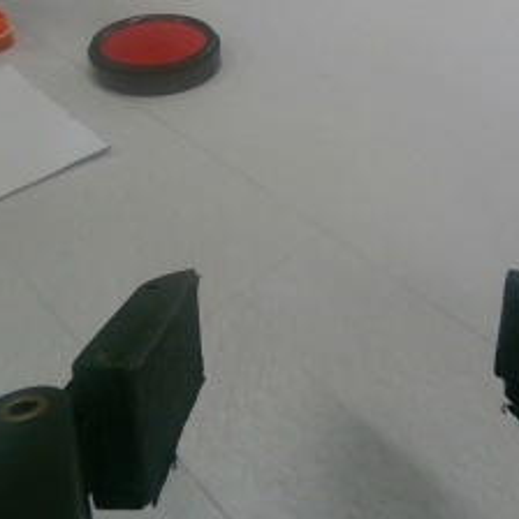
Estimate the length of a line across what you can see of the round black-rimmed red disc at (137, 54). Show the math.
Physical size ≈ 6.6 cm
Endpoints: (89, 54), (218, 54)
Size in pixels = 218 - 89 = 129 px
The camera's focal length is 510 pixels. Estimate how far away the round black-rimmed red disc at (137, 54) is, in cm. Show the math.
Depth = focal length × physical size / size in pixels = 510 × 6.6 / 129 = 26.1 cm
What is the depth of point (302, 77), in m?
0.27
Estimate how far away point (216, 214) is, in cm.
19.7
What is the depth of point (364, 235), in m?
0.19
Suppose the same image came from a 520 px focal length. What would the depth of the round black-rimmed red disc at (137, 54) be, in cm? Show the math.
Depth = focal length × physical size / size in pixels = 520 × 6.6 / 129 = 26.6 cm
